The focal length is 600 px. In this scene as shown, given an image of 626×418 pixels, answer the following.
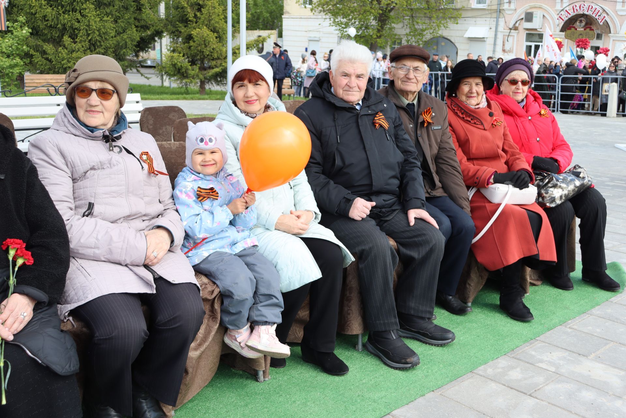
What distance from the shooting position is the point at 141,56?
23.8 meters

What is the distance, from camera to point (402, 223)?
3.84m

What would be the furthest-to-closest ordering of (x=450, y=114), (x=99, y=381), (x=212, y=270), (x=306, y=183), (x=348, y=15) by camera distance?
(x=348, y=15)
(x=450, y=114)
(x=306, y=183)
(x=212, y=270)
(x=99, y=381)

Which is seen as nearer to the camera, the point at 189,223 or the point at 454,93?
the point at 189,223

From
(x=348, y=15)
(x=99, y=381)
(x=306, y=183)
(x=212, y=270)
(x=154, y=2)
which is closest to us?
(x=99, y=381)

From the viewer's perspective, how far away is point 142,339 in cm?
257

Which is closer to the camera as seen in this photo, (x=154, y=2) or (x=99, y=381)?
(x=99, y=381)

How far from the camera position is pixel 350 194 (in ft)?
12.1

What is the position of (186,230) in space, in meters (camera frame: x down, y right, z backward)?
(0.11, -0.65, -3.09)

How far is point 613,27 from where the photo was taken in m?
33.3

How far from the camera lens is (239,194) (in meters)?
3.30

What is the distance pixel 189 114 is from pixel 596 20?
29542mm

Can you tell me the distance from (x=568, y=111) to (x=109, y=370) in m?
20.5

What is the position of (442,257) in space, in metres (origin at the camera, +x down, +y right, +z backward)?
(0.31, 0.83, -3.87)

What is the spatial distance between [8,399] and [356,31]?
34.4 m

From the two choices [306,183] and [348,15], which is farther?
[348,15]

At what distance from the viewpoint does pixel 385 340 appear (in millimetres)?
3521

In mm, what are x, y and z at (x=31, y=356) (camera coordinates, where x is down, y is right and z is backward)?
(548, -1047, -2232)

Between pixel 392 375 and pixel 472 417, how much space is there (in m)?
0.54

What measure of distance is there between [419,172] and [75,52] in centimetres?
1882

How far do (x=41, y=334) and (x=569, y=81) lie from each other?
20.6 metres

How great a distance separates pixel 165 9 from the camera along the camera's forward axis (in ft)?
70.2

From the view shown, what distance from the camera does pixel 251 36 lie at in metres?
38.7
